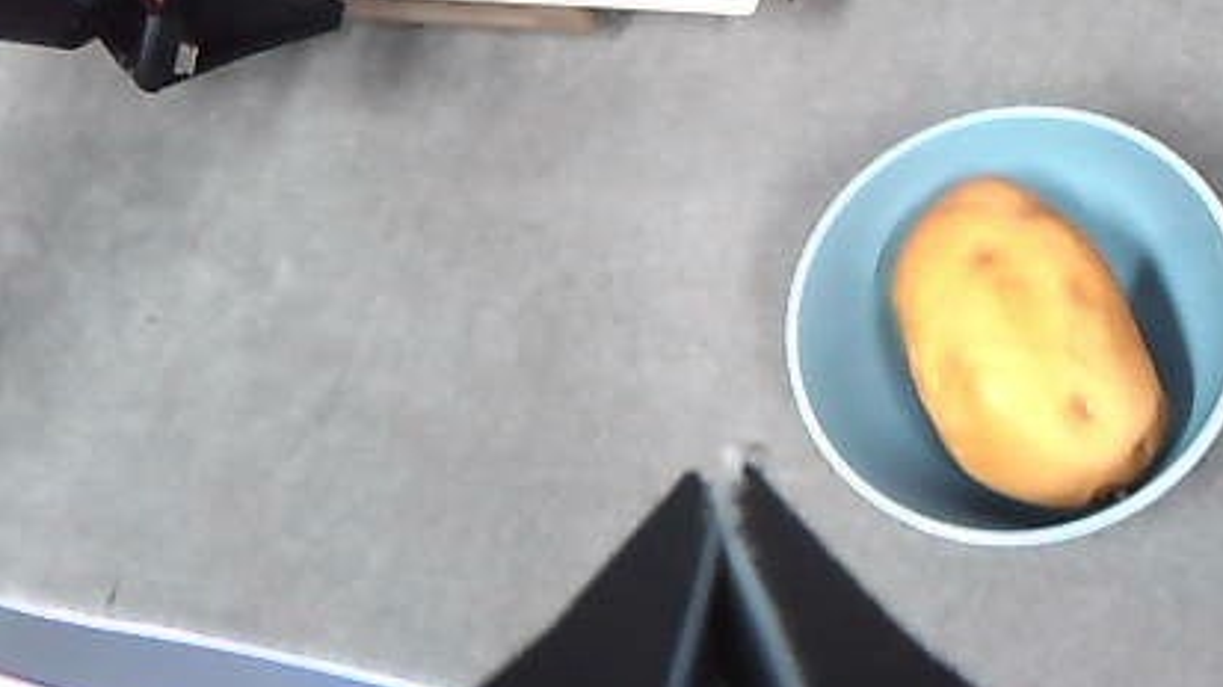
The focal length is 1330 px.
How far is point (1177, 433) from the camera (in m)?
0.357
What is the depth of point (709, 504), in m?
0.120
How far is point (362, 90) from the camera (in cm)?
54.7
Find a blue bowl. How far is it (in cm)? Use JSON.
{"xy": [1111, 176], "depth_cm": 37.5}
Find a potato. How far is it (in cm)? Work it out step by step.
Pixel: (1026, 353)
Edges: (945, 192), (1097, 497)
Size in pixels = √((1097 - 945)² + (497 - 192)²) = 341 px
True size ≈ 9.4 cm
Depth = focal length · true size / size in pixels = 1330 · 9.4 / 341 = 36.7 cm
